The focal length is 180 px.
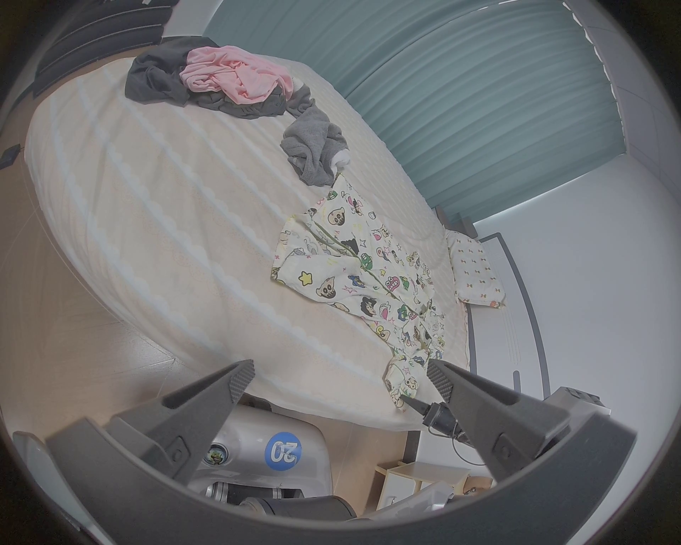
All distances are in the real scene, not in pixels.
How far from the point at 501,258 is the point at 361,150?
1.381m

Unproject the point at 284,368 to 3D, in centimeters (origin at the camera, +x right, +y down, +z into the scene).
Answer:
(-7.6, 13.4, 23.4)

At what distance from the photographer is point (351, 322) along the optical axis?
13.21 inches

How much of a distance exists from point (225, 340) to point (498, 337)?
54.08 inches

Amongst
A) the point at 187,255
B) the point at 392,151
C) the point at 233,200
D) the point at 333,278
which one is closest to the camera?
the point at 187,255

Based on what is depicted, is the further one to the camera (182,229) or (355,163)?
(355,163)

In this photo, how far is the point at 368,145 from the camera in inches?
32.74

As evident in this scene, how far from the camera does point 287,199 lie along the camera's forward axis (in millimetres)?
333

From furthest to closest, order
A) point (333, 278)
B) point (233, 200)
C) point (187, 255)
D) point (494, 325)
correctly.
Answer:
point (494, 325) > point (333, 278) > point (233, 200) > point (187, 255)

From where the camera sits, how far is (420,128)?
1166 millimetres

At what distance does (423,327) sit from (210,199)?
0.604 m

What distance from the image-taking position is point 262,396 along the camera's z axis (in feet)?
0.765

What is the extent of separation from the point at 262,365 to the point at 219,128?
1.406ft

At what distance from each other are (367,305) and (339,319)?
85 millimetres

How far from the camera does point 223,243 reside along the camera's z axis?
0.223 m

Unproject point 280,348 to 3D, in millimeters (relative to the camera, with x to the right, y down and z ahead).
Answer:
(-81, 106, 236)

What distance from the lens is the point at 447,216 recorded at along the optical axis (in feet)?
5.795

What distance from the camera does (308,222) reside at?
0.334 metres

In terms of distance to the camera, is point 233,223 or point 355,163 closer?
point 233,223

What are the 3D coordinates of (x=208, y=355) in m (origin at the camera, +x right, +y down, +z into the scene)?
(-0.167, 0.106, 0.192)

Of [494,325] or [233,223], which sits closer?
[233,223]

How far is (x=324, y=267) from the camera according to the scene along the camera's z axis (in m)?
0.291
